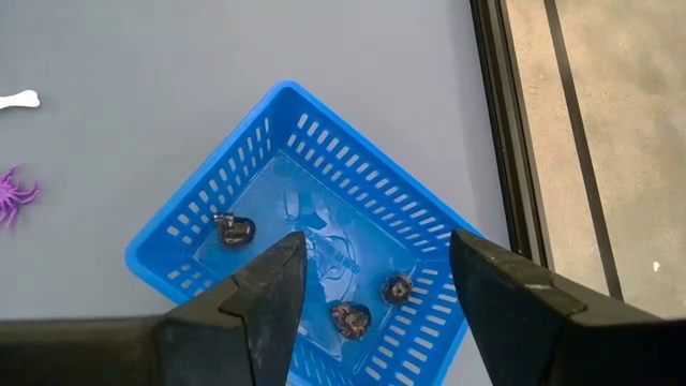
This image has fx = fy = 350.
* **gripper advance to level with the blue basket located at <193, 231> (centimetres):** 6.4
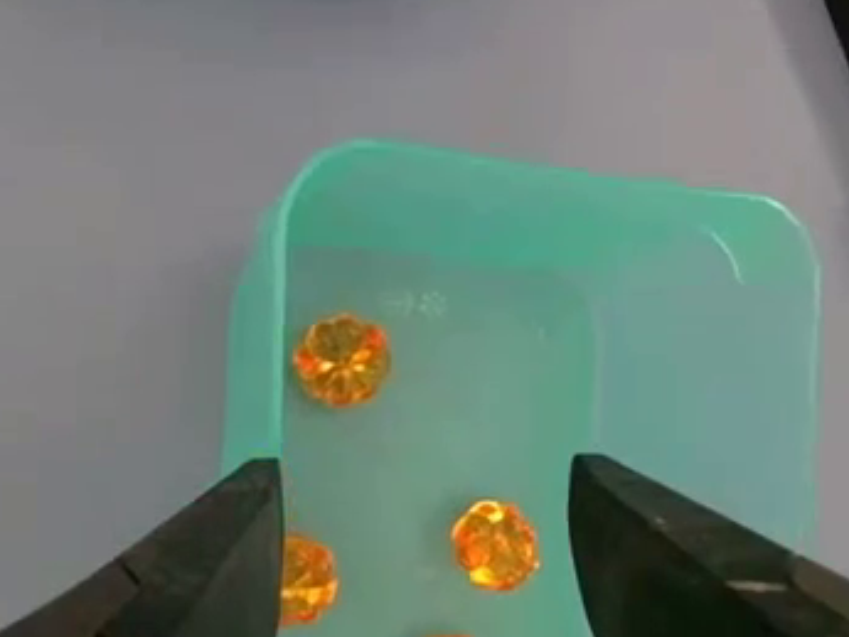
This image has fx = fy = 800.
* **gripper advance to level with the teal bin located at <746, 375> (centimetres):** 7.9
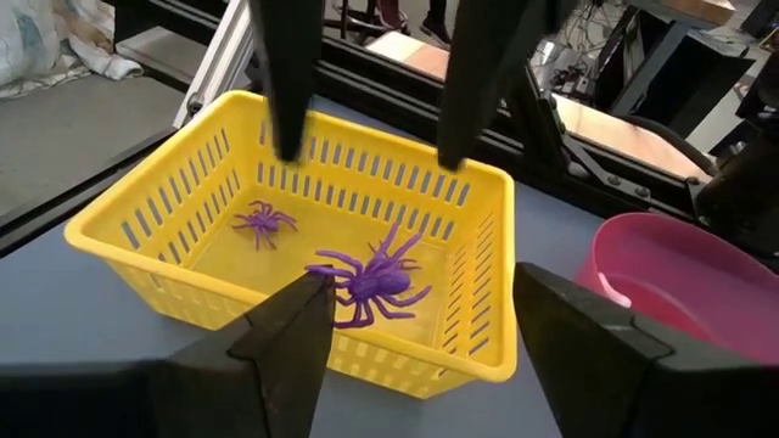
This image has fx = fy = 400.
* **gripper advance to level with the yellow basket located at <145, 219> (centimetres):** 5.3
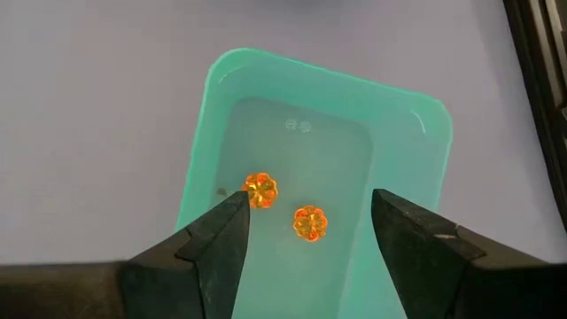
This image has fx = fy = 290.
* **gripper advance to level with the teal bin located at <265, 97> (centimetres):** 10.2
